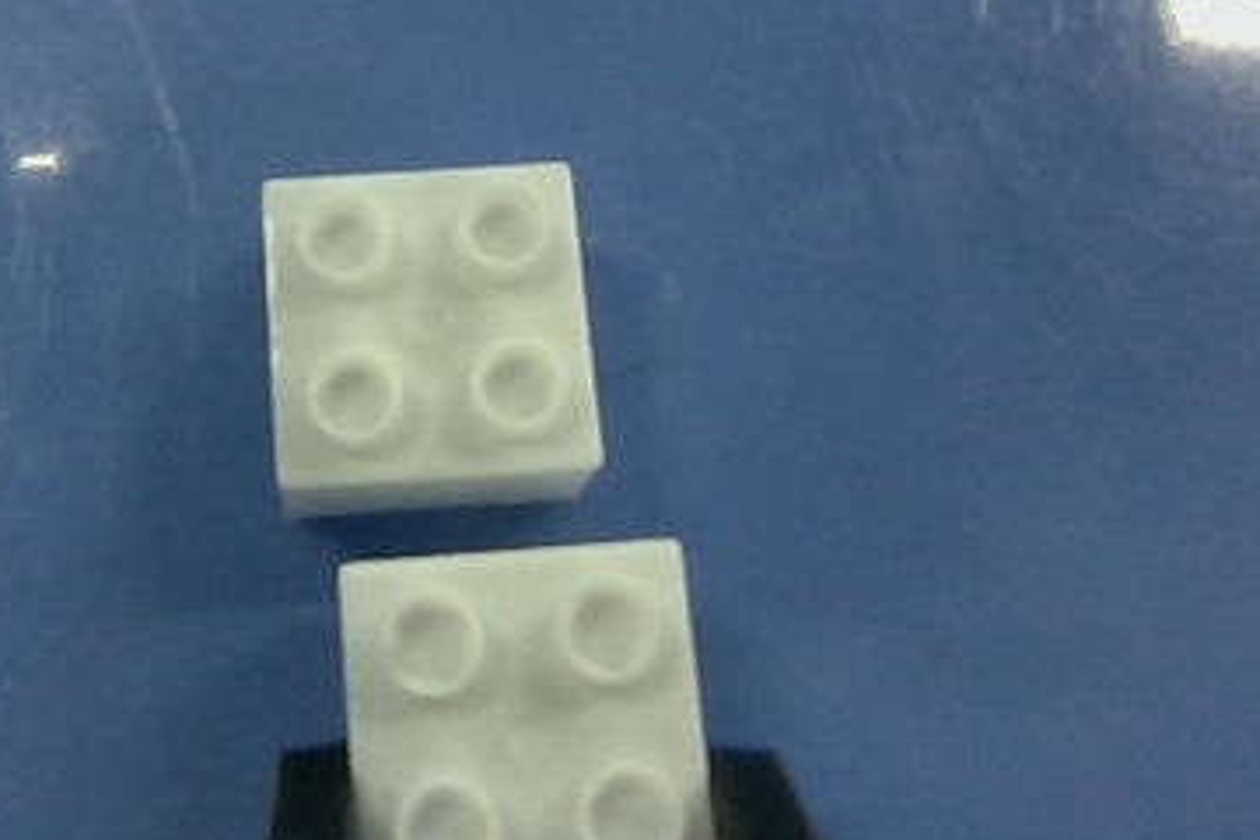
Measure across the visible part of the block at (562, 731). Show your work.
True size ≈ 3.1 cm
Opposite edges: (350, 749), (699, 720)
Size in pixels = √((699 - 350)² + (749 - 720)²) = 350 px
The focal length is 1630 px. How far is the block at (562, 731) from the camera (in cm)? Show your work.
Depth = focal length · true size / size in pixels = 1630 · 3.1 / 350 = 14.4 cm
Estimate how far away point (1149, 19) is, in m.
0.20
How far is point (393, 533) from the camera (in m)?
0.18
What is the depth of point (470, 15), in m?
0.20
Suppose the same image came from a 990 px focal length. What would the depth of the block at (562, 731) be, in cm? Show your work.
Depth = focal length · true size / size in pixels = 990 · 3.1 / 350 = 8.8 cm
